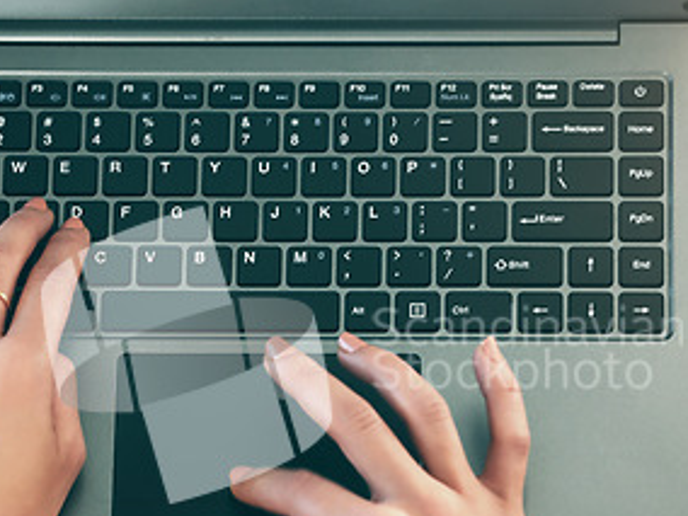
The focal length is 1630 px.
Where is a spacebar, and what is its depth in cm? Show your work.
Location: (221, 313)
Opposite edges: (102, 313), (340, 313)
Apparent span = 340 − 102 = 238 px
Real span ≈ 8.8 cm
Depth = focal length × real span / apparent span = 1630 × 8.8 / 238 = 60.3 cm
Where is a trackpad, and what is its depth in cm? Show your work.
Location: (209, 444)
Opposite edges: (115, 459), (398, 420)
Apparent span = √((398 − 115)² + (459 − 420)²) = 286 px
Real span ≈ 10.5 cm
Depth = focal length × real span / apparent span = 1630 × 10.5 / 286 = 59.8 cm
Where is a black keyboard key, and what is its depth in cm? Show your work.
Location: (563, 221)
Opposite edges: (514, 221), (614, 224)
Apparent span = √((614 − 514)² + (224 − 221)²) = 100 px
Real span ≈ 3.7 cm
Depth = focal length × real span / apparent span = 1630 × 3.7 / 100 = 60.3 cm
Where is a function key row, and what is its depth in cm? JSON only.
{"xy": [282, 93], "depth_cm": 62.2}
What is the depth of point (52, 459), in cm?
59.2
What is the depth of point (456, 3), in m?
0.618
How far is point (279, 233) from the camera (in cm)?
61.3
